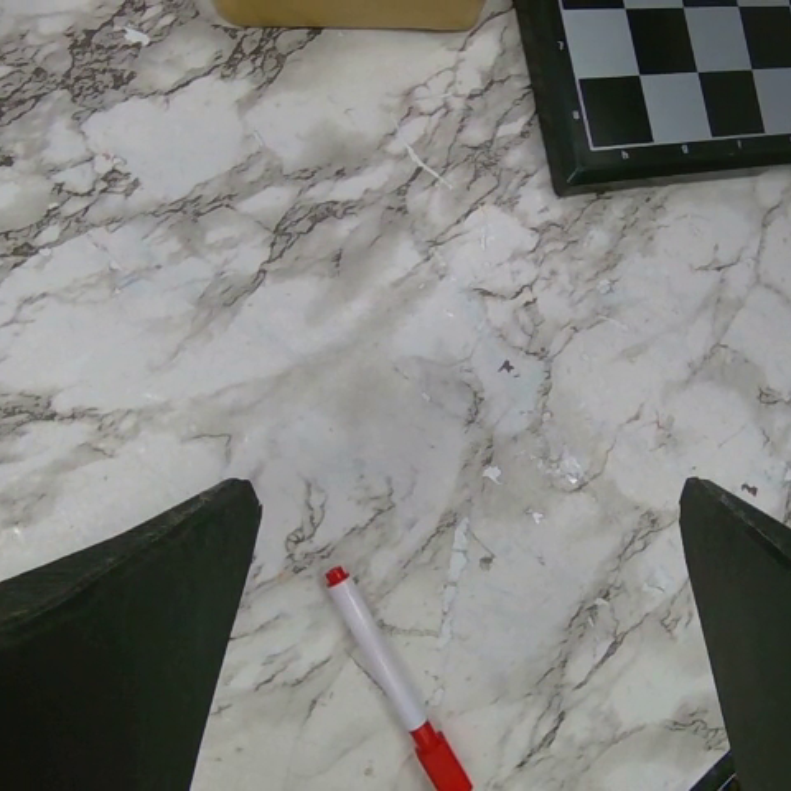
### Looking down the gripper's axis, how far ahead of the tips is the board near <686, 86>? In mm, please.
246 millimeters forward.

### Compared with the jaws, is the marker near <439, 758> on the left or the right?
That's left.

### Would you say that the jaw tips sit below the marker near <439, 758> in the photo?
No.

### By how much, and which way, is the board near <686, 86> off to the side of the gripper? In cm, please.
It comes to 9.6 centimeters to the right.

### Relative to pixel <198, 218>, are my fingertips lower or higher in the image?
The fingertips are lower in the image.

